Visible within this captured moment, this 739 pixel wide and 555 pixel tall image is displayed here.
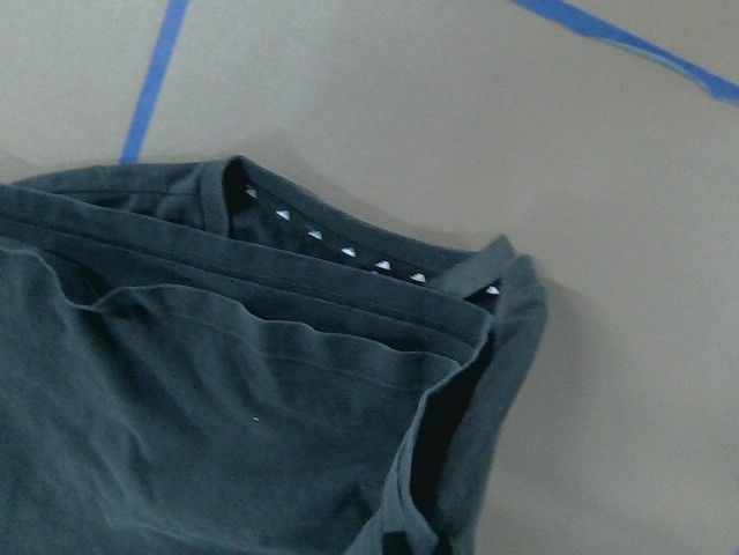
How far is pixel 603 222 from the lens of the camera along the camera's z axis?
0.868ft

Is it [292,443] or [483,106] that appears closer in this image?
[483,106]

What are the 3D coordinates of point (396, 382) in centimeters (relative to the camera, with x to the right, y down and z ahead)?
(1.4, 5.7, 28.6)

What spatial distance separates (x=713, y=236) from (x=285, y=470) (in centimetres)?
25.5

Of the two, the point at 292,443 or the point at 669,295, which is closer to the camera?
the point at 669,295

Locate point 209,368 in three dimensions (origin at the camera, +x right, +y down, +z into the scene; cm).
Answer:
(-9.2, 5.3, 30.4)

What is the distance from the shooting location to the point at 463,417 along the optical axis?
23.0 cm

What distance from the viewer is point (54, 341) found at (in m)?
0.321

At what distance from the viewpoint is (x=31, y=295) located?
0.313m

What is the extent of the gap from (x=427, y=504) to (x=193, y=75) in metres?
0.239

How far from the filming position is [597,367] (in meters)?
0.280

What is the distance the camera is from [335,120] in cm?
27.7

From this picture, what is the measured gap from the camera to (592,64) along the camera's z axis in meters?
0.251

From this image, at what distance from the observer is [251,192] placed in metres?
0.288

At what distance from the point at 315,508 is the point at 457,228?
17.7 centimetres

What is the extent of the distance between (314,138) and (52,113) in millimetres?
154

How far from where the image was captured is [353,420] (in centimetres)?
29.4

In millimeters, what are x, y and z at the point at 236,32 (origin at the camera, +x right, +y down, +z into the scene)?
(-70, -125, 276)

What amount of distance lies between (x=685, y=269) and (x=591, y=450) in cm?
10.7

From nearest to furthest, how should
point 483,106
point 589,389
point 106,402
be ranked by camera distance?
point 483,106 < point 589,389 < point 106,402

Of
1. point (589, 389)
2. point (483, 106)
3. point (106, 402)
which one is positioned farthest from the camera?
point (106, 402)

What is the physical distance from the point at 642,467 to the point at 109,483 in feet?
1.032

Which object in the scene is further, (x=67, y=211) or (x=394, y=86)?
(x=67, y=211)
